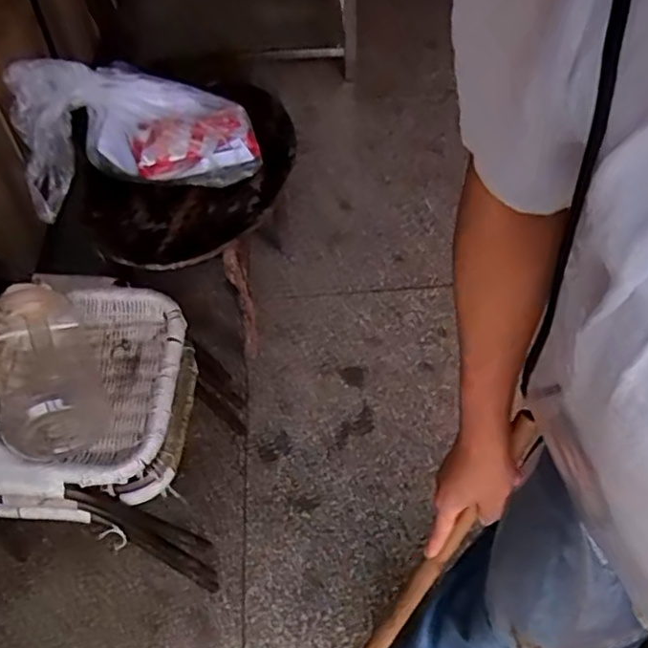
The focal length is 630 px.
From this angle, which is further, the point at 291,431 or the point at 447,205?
the point at 447,205

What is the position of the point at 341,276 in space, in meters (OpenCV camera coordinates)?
(0.045, -0.122, 1.672)

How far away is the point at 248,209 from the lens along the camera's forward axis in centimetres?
121.5

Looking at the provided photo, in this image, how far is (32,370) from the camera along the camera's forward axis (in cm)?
94.5

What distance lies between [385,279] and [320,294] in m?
0.181

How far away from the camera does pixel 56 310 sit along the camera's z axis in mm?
904

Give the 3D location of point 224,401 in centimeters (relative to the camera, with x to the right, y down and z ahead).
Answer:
(-22.5, 17.6, 139.7)

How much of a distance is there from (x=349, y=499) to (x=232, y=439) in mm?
290

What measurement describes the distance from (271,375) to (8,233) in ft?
2.137

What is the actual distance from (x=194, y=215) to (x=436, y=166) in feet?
3.286

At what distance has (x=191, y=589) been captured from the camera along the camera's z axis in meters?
1.151

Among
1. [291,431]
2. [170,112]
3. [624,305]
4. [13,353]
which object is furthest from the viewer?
[291,431]

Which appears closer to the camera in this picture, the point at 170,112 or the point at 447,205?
the point at 170,112

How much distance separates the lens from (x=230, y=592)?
3.785ft

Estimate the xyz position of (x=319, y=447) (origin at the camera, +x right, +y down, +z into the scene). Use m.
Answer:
(-0.011, 0.270, 1.350)

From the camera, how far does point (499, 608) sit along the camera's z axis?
2.009 ft

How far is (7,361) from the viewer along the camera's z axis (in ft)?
3.123

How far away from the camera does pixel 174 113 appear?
1243 mm

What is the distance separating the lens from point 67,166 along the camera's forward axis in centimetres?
120.0

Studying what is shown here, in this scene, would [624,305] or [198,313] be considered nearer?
[624,305]

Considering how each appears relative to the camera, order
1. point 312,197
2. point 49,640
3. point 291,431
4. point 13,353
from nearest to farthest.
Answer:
point 13,353 < point 49,640 < point 291,431 < point 312,197

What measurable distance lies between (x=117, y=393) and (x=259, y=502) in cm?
47.4

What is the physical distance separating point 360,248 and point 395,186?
27.2 cm
